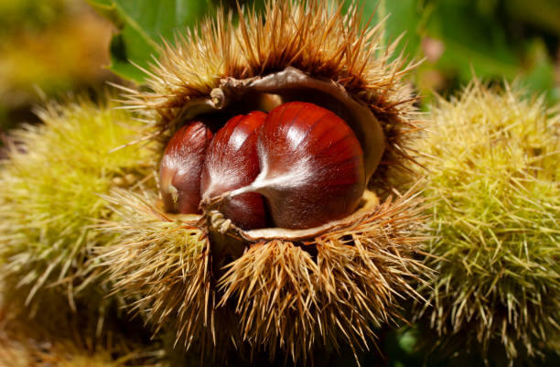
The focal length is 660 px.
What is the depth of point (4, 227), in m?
0.201
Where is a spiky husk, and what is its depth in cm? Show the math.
Location: (267, 279)
Edge pixels: (111, 276), (418, 279)
Apparent size = √((418 − 111)² + (279 − 276)²) = 307 px
Physical size ≈ 7.2 cm
Depth = focal length × physical size / apparent size = 660 × 7.2 / 307 = 15.5 cm
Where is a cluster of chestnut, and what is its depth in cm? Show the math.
Location: (267, 167)
Edge pixels: (159, 171), (362, 166)
Apparent size = √((362 − 159)² + (171 − 166)²) = 203 px
Physical size ≈ 4.7 cm
Depth = focal length × physical size / apparent size = 660 × 4.7 / 203 = 15.3 cm
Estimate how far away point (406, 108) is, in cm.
16.7
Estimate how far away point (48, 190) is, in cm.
19.3
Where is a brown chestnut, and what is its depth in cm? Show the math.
Location: (307, 167)
Edge pixels: (296, 102), (317, 225)
Apparent size = √((317 − 296)² + (225 − 102)²) = 125 px
Physical size ≈ 2.9 cm
Depth = focal length × physical size / apparent size = 660 × 2.9 / 125 = 15.3 cm
